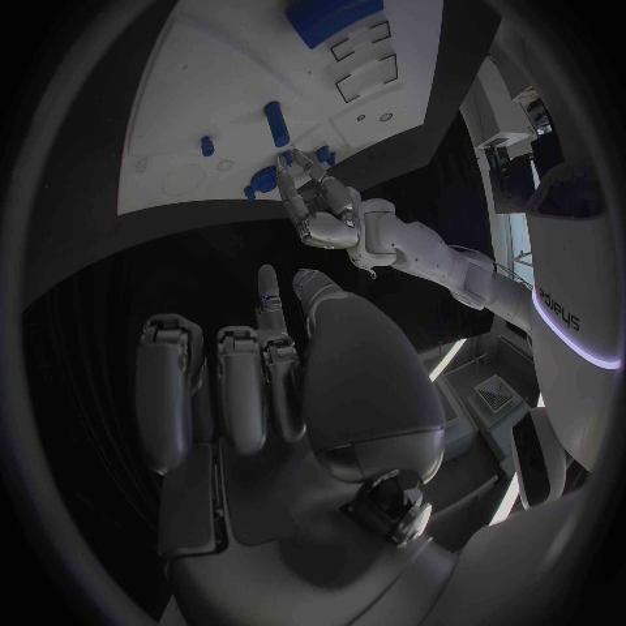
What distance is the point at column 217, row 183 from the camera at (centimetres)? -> 23.2 cm
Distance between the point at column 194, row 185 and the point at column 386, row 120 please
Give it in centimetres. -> 32.1 cm
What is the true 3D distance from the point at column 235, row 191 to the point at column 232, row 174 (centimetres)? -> 5.8 cm
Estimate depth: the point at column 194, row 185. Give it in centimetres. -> 20.6 cm
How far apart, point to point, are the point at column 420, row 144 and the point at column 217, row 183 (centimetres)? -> 50.1 cm
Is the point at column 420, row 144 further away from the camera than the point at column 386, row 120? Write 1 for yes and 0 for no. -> 1
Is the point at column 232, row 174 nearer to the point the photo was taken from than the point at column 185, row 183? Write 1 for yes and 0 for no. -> 0
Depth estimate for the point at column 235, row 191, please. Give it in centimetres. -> 28.7 cm
